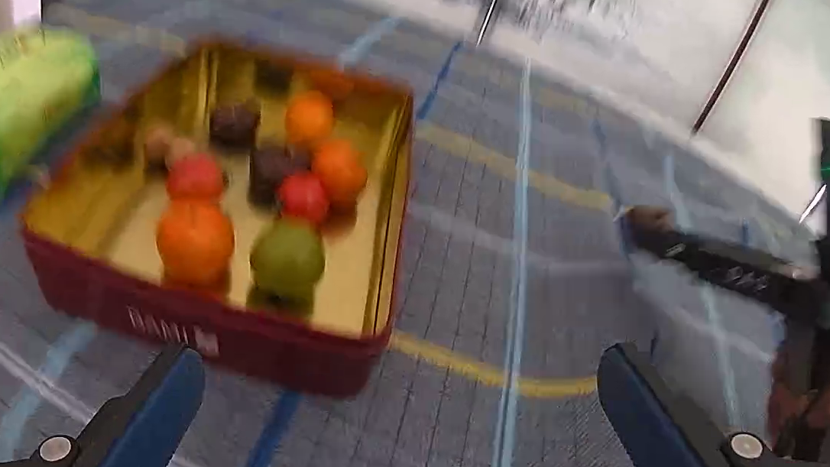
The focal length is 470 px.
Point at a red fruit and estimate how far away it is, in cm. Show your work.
Location: (305, 199)
Edges: (279, 188), (329, 203)
Apparent size = sqrt((329 - 279)**2 + (203 - 188)**2) = 52 px
Physical size ~ 3.0 cm
Distance = focal length * physical size / apparent size = 470 * 3.0 / 52 = 27.1 cm
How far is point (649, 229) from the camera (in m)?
0.27
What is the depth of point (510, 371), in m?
0.24
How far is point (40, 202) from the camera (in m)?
0.17
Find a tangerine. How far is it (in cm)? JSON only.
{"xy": [195, 238], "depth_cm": 20.8}
